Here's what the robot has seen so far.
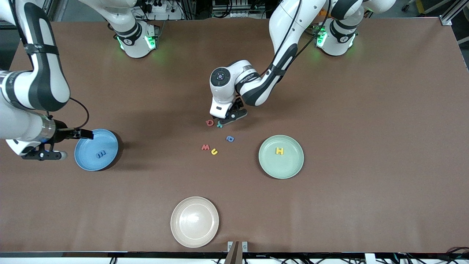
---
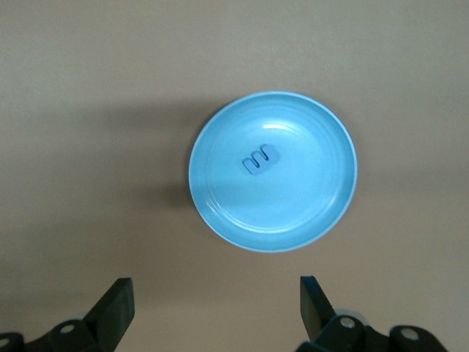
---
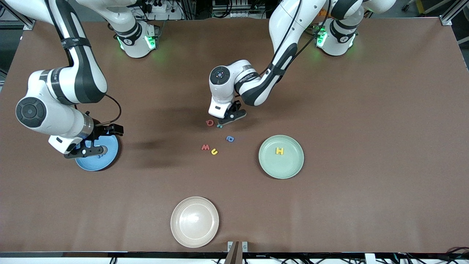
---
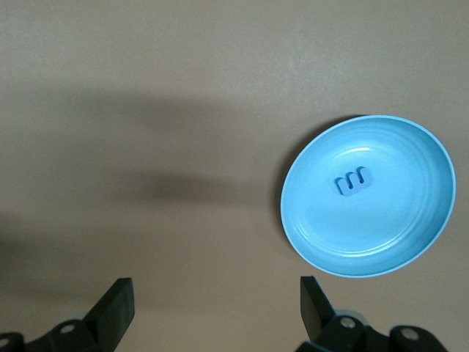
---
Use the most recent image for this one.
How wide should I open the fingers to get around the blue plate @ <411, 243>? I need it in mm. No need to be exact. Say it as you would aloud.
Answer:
One hundred ninety-six millimetres
